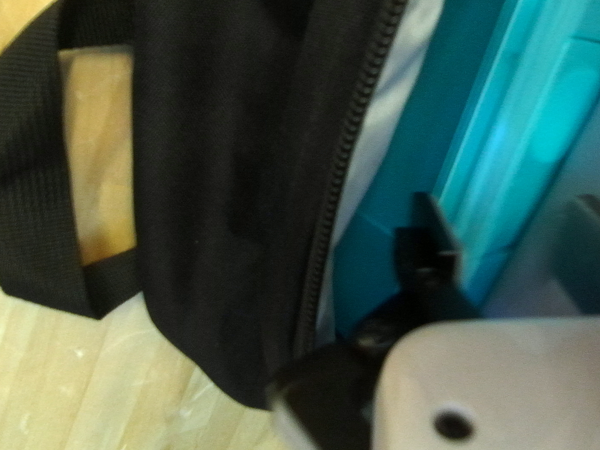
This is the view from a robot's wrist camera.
How far does the spot at column 415, row 171 lie from the point of view of this shot?
(A) 31.9cm
(B) 60.8cm
(C) 16.7cm
C
Estimate depth: the spot at column 347, row 395.
(A) 2.2cm
(B) 19.4cm
(C) 4.5cm
(D) 9.3cm
D
Tell me if the lunch box at column 551, row 123 is beyond 23cm from the camera.
(A) No
(B) Yes
A
When you look at this picture and think about how far things are from the camera, which would you say is nearer, the spot at column 539, row 272 or the spot at column 329, row 360?
(A) the spot at column 329, row 360
(B) the spot at column 539, row 272
A
